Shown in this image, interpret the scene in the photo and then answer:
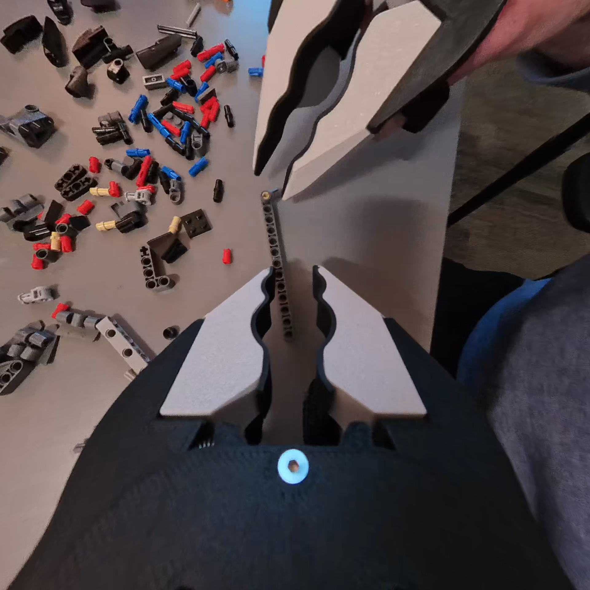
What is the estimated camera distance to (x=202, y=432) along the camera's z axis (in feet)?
0.199

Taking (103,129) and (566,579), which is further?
(103,129)

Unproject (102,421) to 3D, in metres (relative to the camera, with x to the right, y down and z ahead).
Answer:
(-0.047, 0.031, 0.061)

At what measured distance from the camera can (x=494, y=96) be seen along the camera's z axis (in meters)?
1.197

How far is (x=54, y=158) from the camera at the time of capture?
17.7 cm

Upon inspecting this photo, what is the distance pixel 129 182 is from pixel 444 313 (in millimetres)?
326

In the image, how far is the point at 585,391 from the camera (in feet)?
0.431

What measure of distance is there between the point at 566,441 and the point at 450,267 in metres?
0.240

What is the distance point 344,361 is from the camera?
0.076 m

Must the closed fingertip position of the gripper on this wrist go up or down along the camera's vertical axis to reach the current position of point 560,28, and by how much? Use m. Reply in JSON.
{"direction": "up", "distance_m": 0.101}

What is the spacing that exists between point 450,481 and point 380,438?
0.051ft

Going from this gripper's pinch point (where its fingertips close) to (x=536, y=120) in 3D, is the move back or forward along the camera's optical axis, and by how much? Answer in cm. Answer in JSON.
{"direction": "forward", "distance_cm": 102.9}

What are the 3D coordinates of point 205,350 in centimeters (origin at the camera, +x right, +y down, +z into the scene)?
(-2.9, 1.8, 8.0)

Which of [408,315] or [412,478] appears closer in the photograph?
[412,478]

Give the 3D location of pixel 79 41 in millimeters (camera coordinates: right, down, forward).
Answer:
(-163, -192, 187)

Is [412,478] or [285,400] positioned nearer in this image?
[412,478]

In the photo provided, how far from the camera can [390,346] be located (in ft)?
0.269

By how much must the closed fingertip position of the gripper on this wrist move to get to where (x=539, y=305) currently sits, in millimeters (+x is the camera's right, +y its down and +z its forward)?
(166, 23, 17)

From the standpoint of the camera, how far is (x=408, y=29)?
98 mm

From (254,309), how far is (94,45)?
0.260 meters

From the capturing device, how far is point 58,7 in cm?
19.4

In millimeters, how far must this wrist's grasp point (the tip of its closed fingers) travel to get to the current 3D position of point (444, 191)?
141

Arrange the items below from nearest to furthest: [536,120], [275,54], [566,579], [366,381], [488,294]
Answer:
[566,579], [366,381], [275,54], [488,294], [536,120]

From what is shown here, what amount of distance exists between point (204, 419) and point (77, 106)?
0.255 m

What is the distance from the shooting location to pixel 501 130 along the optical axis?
1.160m

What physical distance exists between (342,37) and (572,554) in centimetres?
29.1

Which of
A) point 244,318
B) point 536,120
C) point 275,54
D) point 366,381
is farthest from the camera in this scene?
point 536,120
